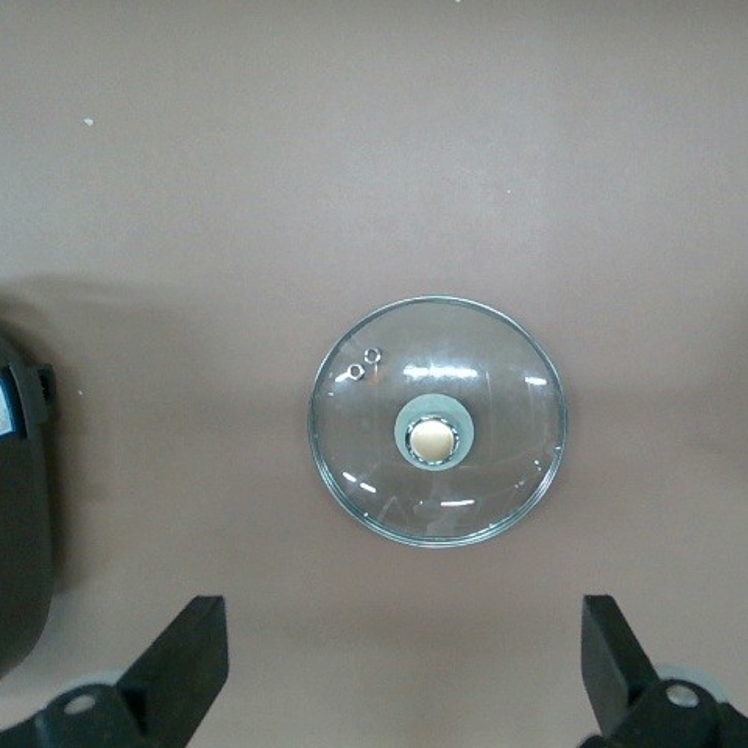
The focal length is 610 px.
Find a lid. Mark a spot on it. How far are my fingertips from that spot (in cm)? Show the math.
Where the fingertips would meet: pixel (406, 609), depth ≈ 16.4 cm
Lid: pixel (437, 416), depth ≈ 52.4 cm
Forward = object depth - fingertip depth = 52.4 - 16.4 = 36.0 cm
Right of the fingertips ≈ 0.4 cm
Down from the fingertips ≈ -3.1 cm
Distance = √(forward² + right² + down²) = √(36.0² + 0.4² + (-3.1)²) = 36.1 cm
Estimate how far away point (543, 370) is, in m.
0.554
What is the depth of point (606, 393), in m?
0.555
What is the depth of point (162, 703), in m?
0.117
